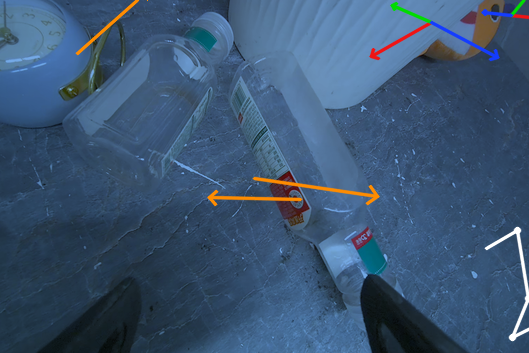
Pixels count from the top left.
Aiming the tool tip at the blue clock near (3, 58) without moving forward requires 0.155 metres to the left and 0.074 metres up.
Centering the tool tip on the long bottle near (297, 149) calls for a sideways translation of 0.035 metres to the right.
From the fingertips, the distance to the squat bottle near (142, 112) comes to 0.119 metres.
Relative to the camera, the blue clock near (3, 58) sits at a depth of 0.148 metres.
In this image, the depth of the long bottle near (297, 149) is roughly 0.170 metres.
